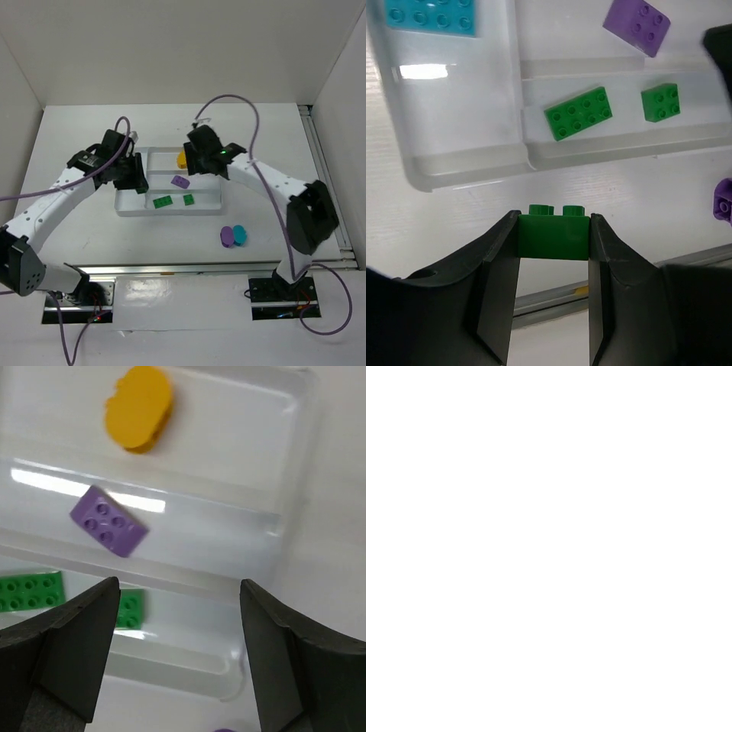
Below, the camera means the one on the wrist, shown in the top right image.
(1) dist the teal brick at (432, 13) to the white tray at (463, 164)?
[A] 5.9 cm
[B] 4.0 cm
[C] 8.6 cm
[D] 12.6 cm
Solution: D
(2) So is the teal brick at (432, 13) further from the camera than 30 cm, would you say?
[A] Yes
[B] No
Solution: B
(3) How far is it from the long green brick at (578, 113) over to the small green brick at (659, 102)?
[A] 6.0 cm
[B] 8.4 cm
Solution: B
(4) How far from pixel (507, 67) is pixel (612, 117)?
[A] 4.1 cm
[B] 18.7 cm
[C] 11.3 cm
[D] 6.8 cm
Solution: C
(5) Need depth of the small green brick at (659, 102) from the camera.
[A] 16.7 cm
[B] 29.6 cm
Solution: B
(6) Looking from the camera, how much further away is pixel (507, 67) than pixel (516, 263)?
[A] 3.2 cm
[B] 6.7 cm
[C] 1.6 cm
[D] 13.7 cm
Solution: D
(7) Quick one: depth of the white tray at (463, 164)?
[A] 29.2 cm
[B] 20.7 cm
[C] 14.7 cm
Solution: A
